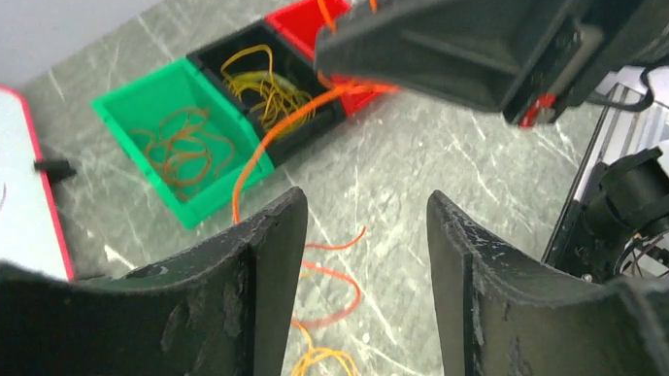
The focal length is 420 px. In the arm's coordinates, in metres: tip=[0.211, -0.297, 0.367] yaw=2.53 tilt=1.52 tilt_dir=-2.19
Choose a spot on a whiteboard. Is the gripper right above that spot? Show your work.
Whiteboard: pixel (16, 229)
Going straight down, the gripper lands at: (331, 360)
Offset right in the image ≈ -0.321 m
Offset up in the image ≈ 0.097 m
Image right, in the arm's axes = (cos(yaw), sin(yaw)) = (cos(2.53), sin(2.53)) = (-0.819, 0.574)
Image up, in the arm's axes = (-sin(yaw), cos(yaw)) = (-0.574, -0.819)
Move = offset right × image right + offset up × image up = -0.321 × (-0.819, 0.574) + 0.097 × (-0.574, -0.819) = (0.207, -0.264) m
Goal = tip + move = (0.211, -0.297) + (0.207, -0.264) = (0.418, -0.561) m
Distance to move = √(0.207² + (-0.264)²) = 0.335 m
Lined up (within 0.02 m)? 0.335 ≥ 0.02, so no
